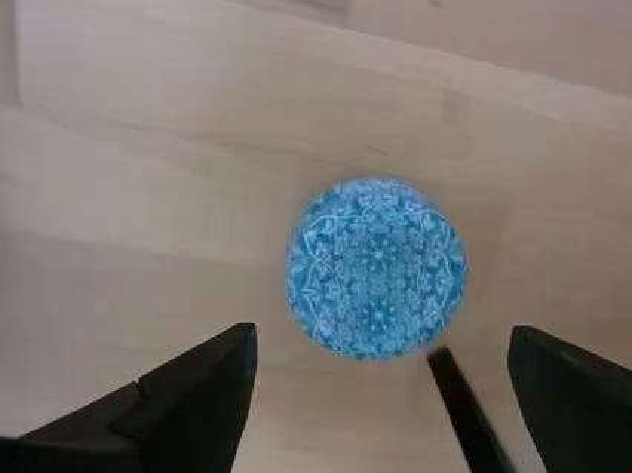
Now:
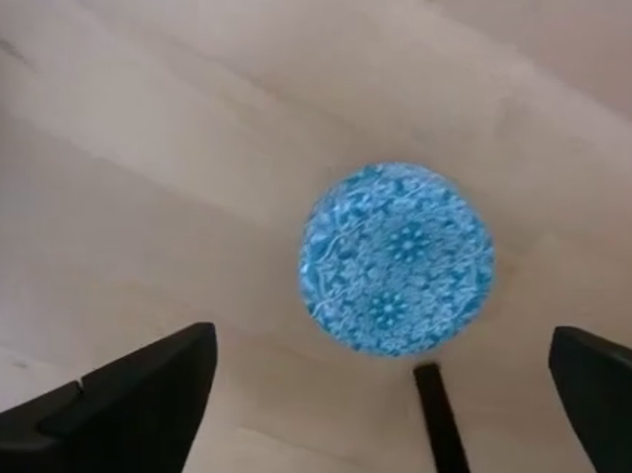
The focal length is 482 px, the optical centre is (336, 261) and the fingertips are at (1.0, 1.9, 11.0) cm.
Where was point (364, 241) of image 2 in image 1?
[338, 261]
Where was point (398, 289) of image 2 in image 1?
[382, 296]
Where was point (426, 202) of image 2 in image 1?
[384, 213]
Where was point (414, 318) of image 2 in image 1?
[405, 317]
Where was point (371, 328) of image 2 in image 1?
[368, 336]
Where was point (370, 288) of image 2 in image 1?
[356, 301]
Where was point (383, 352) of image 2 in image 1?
[386, 355]
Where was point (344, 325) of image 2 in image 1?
[343, 340]
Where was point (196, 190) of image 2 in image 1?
[182, 250]
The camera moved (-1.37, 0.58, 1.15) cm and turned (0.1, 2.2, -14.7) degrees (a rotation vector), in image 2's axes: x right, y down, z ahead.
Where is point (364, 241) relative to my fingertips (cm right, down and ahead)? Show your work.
Same point in image 1: (338, 261)
Lens distortion: small
Corrected for the turn = (338, 261) rotated by (-0.1, -2.2, 14.7) degrees = (320, 260)
Disparity in x = 320 - 364 = -44 px
Pixels from centre = 320 - 336 = -16 px
Depth = (focal length · move right - pixels from centre · move ahead) / disparity = (482 · (-1.37) - (-16) · 1.15) / (-44) = (-660.34 - (-18.4)) / (-44) = -641.94 / (-44) = 14.6 cm
Right of the camera = (x - centre x) · depth / focal length = (364 - 336) · 14.6 / 482 = 0.8 cm
Down from the camera = (y - centre y) · depth / focal length = (241 - 261) · 14.6 / 482 = -0.6 cm
Offset = (right, down, depth) - fingertips = (0.8, -0.6, 14.6) - (1.0, 1.9, 11.0) = (-0.2, -2.5, 3.6) cm
Between the fingers? no
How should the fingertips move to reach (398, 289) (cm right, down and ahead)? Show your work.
Same point in image 1: (382, 296)
Lens distortion: small
Corrected for the turn = (382, 296) rotated by (-0.1, -2.2, 14.7) degrees = (353, 305)
Disparity in x = 353 - 398 = -45 px
Pixels from centre = 353 - 336 = 17 px
Depth = (focal length · move right - pixels from centre · move ahead) / disparity = (482 · (-1.37) - 17 · 1.15) / (-45) = (-660.34 - 19.55) / (-45) = -679.89 / (-45) = 15.1 cm
Right of the camera = (x - centre x) · depth / focal length = (398 - 336) · 15.1 / 482 = 1.9 cm
Down from the camera = (y - centre y) · depth / focal length = (289 - 261) · 15.1 / 482 = 0.9 cm
Offset = (right, down, depth) - fingertips = (1.9, 0.9, 15.1) - (1.0, 1.9, 11.0) = (0.9, -1.0, 4.1) cm
Between the fingers? no
